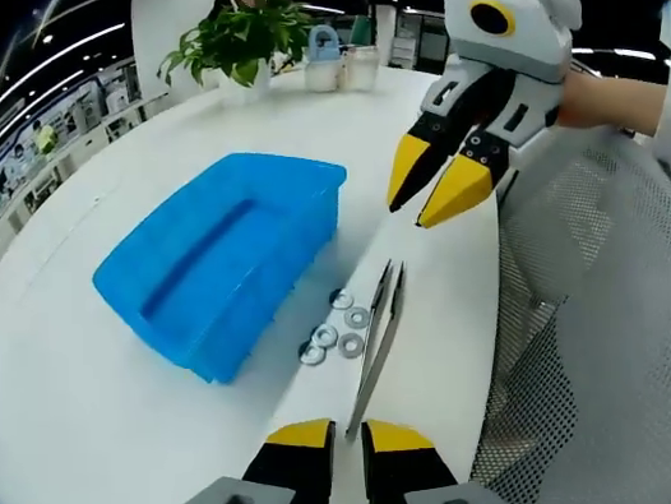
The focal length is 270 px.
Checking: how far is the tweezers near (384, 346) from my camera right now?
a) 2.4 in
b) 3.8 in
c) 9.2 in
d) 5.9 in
d)
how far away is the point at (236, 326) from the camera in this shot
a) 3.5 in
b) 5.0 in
b)
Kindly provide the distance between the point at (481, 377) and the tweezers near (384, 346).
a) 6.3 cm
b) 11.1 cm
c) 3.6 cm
a)
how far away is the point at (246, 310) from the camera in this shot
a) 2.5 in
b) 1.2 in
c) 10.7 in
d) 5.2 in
d)
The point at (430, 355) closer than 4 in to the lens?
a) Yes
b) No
b)
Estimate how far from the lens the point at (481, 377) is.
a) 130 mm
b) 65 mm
a)
